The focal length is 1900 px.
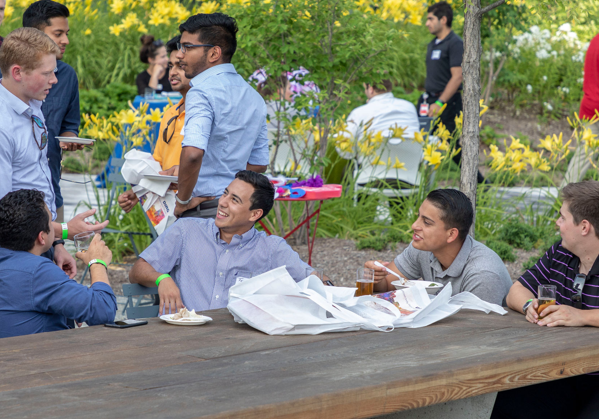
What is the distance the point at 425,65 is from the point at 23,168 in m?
15.5

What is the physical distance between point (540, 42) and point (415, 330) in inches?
866

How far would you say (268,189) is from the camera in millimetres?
8057

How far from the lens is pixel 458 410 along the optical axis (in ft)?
20.6

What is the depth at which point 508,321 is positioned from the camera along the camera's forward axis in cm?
718

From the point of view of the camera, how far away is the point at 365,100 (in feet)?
54.5

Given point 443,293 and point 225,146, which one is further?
point 225,146

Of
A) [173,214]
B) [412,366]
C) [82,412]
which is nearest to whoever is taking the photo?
[82,412]

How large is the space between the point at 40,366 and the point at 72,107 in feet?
19.7

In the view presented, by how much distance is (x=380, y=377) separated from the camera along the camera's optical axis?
545 cm

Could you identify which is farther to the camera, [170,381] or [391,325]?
[391,325]

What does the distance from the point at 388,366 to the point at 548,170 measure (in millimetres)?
10075

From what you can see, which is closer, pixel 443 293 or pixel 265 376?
pixel 265 376

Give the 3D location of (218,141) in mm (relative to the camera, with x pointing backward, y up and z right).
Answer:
(-9474, 337, -404)

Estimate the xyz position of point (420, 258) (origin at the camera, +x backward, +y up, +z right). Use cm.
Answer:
(-825, -21, 52)

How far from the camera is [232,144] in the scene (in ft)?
31.3

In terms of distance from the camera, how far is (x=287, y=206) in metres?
14.6

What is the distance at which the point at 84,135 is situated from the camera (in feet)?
54.6

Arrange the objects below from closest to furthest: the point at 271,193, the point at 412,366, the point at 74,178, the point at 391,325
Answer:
1. the point at 412,366
2. the point at 391,325
3. the point at 271,193
4. the point at 74,178

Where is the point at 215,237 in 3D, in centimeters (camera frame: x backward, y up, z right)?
(-808, -12, -36)

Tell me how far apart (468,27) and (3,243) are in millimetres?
4302

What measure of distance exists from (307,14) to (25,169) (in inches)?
268

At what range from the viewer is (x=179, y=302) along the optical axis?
304 inches
